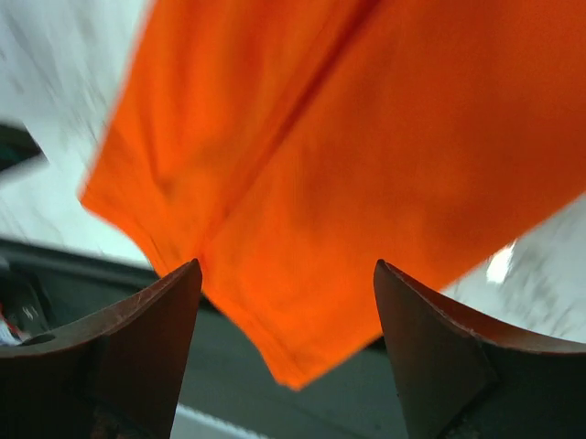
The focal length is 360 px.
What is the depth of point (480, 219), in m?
0.160
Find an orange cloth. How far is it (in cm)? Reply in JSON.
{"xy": [296, 142], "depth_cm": 17.7}
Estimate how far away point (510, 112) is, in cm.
13.8
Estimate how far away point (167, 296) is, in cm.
10.8
